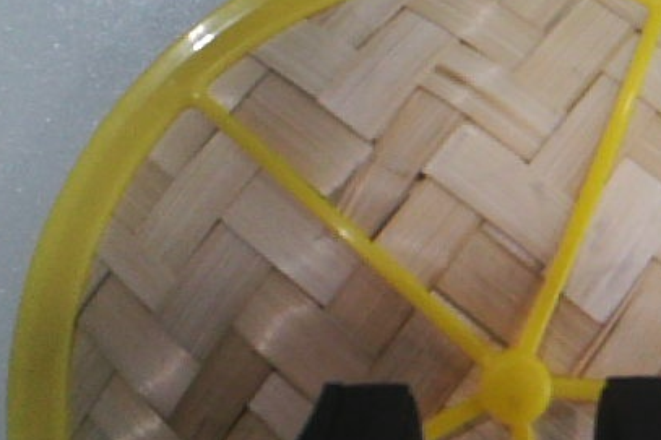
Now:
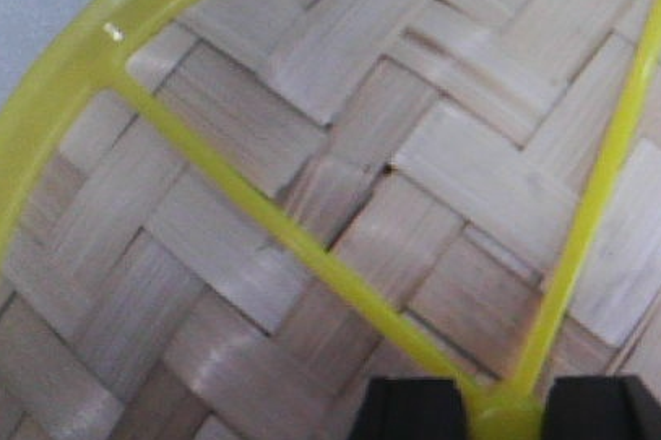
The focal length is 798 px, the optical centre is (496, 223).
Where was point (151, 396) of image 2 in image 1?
[223, 356]
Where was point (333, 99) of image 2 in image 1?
[378, 120]
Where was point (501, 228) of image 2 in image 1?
[511, 225]
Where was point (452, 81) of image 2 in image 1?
[473, 108]
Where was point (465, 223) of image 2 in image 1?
[482, 220]
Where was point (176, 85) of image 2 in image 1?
[250, 105]
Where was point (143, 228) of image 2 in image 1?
[221, 219]
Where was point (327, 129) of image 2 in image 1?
[373, 143]
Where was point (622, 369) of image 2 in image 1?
[606, 342]
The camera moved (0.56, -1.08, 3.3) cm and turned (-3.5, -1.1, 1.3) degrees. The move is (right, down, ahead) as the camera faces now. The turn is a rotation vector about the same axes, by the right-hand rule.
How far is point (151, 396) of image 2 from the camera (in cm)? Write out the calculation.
Match in image 1: (223, 356)
Lens distortion: small
Without the rotation = (223, 356) rotated by (3.5, 1.1, -1.3) degrees = (245, 312)
Shift in x = 245 − 151 = 94 px
Pixels from centre = 245 − 496 = -251 px
Depth = (focal length × move right − pixels from centre × move ahead) / shift = (798 × 0.56 − (-251) × 3.3) / 94 = (446.88 − (-828.3)) / 94 = 1275.18 / 94 = 13.6 cm
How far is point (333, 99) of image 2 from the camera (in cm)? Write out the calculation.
Match in image 1: (378, 120)
Lens distortion: small
Without the rotation = (378, 120) rotated by (3.5, 1.1, -1.3) degrees = (390, 73)
Shift in x = 390 − 333 = 57 px
Pixels from centre = 390 − 496 = -106 px
Depth = (focal length × move right − pixels from centre × move ahead) / shift = (798 × 0.56 − (-106) × 3.3) / 57 = (446.88 − (-349.8)) / 57 = 796.68 / 57 = 14.0 cm
